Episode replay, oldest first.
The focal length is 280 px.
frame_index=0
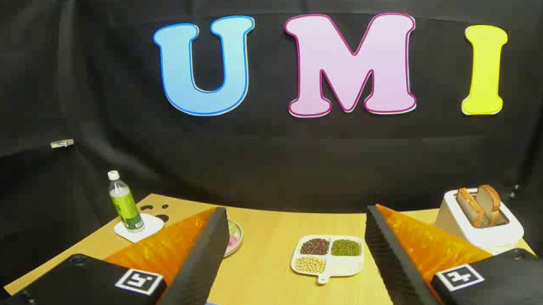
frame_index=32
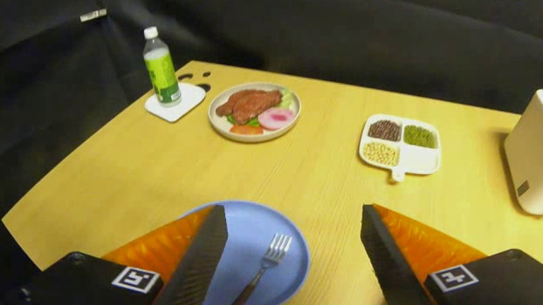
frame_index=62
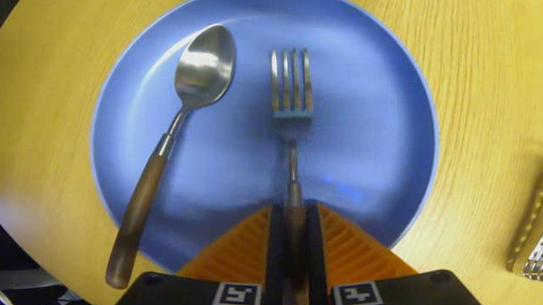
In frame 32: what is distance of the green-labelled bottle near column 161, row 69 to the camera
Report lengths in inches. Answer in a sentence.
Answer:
That's 22.7 in.
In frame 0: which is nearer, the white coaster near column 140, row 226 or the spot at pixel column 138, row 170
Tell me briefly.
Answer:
The white coaster near column 140, row 226, it seems.
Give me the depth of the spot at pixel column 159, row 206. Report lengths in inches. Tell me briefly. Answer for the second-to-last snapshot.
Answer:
16.7 in, roughly.
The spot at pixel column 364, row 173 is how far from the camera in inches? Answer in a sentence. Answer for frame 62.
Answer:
The depth is 5.8 in.
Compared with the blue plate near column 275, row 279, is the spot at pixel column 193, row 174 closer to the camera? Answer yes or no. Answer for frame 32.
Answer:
No
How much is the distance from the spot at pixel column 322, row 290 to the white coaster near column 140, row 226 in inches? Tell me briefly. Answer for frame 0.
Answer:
20.7 in
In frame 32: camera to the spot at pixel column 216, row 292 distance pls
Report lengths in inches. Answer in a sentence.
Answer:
It's 12.2 in away.
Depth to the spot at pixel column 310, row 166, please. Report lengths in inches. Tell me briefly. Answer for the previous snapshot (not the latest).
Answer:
Close to 19.3 in.
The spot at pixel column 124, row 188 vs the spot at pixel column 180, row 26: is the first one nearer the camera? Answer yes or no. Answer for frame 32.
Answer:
Yes
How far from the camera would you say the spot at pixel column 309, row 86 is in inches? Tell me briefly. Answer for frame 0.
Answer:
30.9 in from the camera.
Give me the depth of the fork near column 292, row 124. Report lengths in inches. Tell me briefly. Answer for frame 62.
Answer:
About 6.1 in from the camera.
